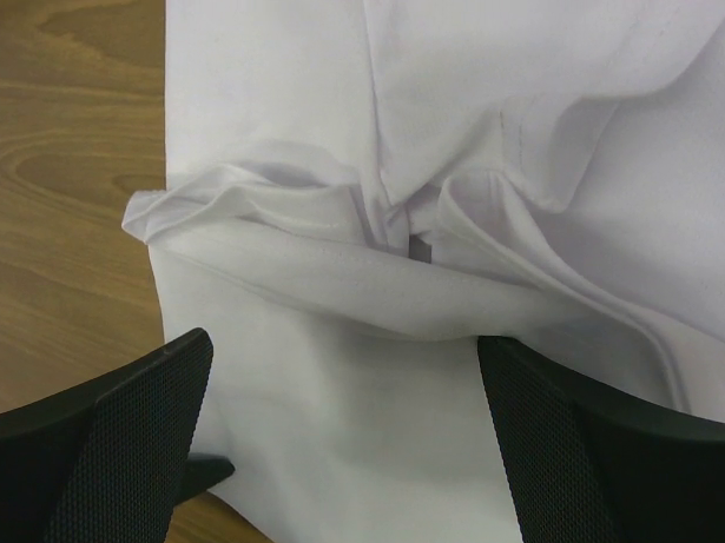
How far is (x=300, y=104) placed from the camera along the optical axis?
0.166 m

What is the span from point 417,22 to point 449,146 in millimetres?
39

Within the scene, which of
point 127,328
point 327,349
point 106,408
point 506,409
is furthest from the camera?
point 127,328

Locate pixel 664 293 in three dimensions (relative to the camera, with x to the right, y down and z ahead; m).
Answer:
(0.083, 0.006, 0.126)

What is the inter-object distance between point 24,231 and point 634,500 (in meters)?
0.344

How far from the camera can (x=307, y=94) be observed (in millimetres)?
164

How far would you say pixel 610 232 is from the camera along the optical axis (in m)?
0.130

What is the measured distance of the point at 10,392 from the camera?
0.362 metres

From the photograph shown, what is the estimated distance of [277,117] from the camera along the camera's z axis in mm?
173

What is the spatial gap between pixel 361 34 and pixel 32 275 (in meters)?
0.274

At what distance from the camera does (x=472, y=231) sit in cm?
13.6

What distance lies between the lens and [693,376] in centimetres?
12.1

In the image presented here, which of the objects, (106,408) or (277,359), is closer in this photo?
(106,408)

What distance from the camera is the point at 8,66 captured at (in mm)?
256

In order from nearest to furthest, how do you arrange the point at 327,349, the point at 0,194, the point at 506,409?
the point at 506,409 → the point at 327,349 → the point at 0,194

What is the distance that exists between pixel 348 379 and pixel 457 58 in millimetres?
115

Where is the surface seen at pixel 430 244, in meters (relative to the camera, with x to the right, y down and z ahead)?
(0.022, -0.009, 0.151)

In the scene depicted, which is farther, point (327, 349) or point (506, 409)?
point (327, 349)

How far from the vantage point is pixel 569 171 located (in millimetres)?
130

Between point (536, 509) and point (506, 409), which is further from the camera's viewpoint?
point (506, 409)

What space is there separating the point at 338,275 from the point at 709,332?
10.8 cm

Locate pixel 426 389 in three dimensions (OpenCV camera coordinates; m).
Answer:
(0.022, 0.041, 0.162)

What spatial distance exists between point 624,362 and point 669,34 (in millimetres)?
85
